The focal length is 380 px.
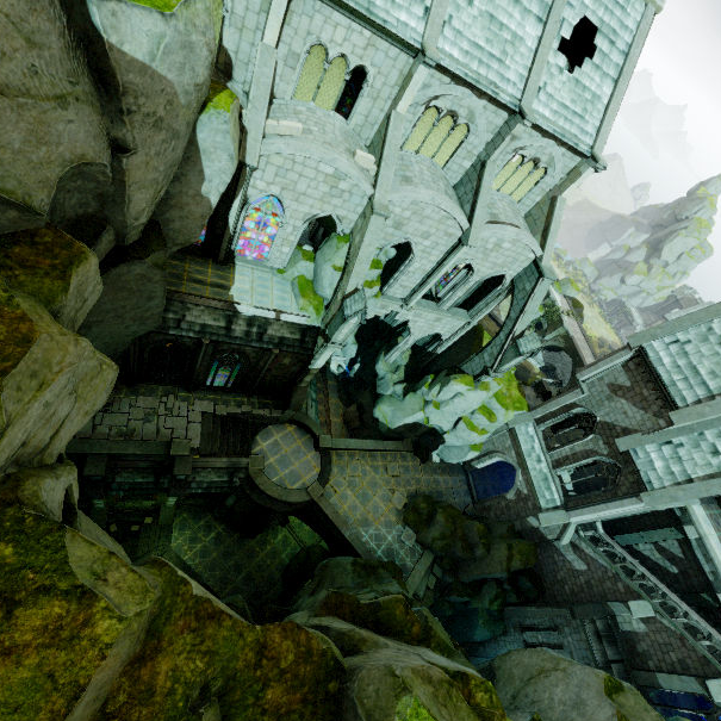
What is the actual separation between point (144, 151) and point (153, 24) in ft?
8.76

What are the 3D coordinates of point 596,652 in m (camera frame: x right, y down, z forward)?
(13.53, 16.68, 22.11)

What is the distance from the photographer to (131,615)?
644 centimetres

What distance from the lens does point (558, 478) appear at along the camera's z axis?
26089 mm

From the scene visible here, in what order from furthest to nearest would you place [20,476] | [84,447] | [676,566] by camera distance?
[676,566], [84,447], [20,476]

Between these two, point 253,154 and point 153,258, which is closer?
point 153,258

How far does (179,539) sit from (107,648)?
971 inches

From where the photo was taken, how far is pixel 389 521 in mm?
27020

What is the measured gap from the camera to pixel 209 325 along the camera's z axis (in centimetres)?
1917

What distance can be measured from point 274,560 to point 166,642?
83.0 ft

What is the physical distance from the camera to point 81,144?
792 centimetres

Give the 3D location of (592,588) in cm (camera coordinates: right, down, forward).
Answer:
(1440, 1405, 2381)

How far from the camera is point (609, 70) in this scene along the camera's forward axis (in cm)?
1961

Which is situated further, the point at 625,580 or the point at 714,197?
the point at 714,197

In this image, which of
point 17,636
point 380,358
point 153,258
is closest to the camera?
point 17,636

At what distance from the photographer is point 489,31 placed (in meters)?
16.5

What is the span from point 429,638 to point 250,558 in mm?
17888

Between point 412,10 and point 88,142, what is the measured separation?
14.2m

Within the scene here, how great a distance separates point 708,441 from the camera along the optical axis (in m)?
20.1

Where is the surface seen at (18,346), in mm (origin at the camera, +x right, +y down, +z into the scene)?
(-6139, -269, 6894)

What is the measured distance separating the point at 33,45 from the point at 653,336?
27286 millimetres

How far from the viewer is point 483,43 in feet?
54.5

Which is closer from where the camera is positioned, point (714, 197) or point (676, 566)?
point (676, 566)
